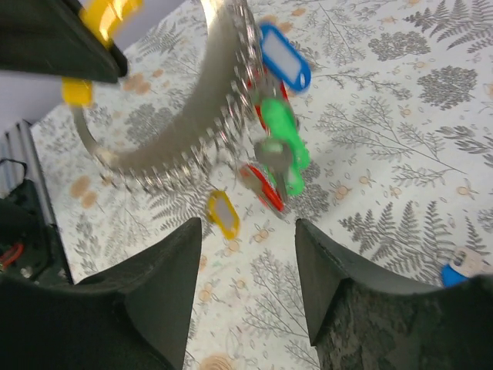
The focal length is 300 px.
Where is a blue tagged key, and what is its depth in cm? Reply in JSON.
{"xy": [283, 59], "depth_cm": 15.9}
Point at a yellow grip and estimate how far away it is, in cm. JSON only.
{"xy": [103, 17], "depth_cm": 15.6}
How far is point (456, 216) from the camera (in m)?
0.270
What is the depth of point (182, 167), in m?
0.190
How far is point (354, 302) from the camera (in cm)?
6.7
